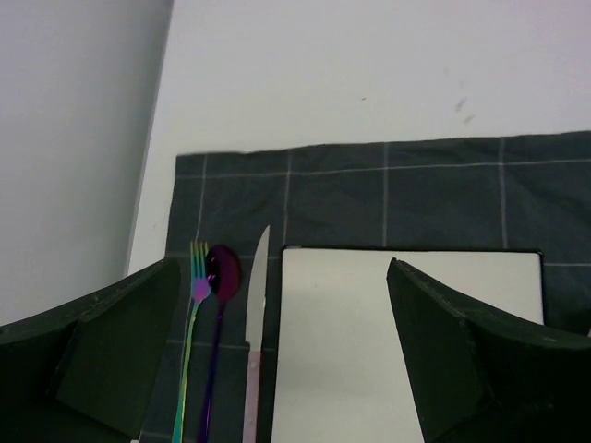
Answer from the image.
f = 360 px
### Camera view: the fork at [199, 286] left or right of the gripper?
left

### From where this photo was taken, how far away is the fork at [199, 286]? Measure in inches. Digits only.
14.6

